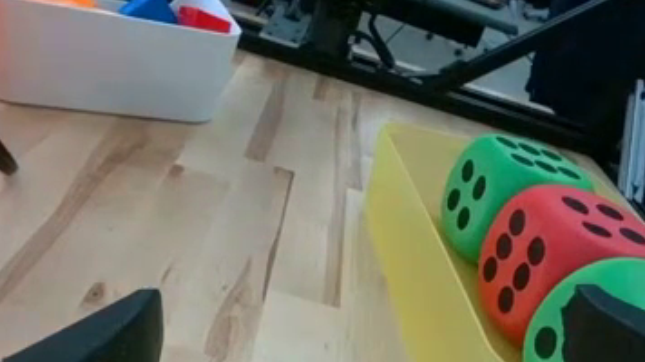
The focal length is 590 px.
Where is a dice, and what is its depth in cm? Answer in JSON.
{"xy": [560, 228], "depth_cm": 32.8}
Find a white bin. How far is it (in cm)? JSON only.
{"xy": [80, 58], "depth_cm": 43.7}
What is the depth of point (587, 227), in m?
0.333
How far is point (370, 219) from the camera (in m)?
0.438
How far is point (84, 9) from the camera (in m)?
0.417
